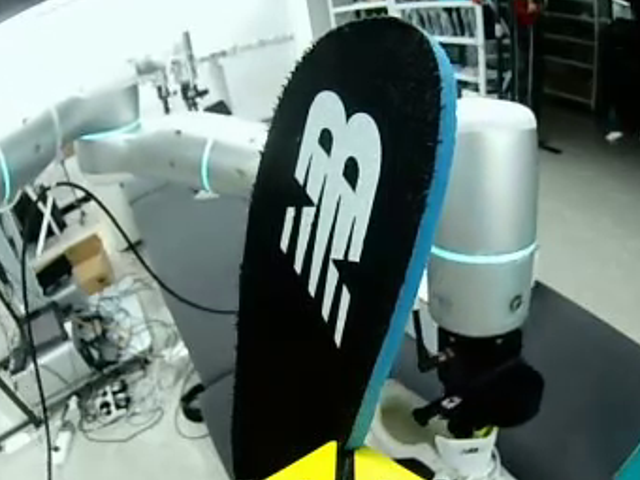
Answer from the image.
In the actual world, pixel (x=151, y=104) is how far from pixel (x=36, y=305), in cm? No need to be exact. about 286 cm
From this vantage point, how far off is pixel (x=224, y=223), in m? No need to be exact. about 1.22 m
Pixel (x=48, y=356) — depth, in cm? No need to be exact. about 153 cm
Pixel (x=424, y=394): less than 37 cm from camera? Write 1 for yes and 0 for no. 0
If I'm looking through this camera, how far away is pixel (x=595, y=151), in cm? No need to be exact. about 331 cm
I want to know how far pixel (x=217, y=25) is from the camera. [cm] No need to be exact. about 405 cm
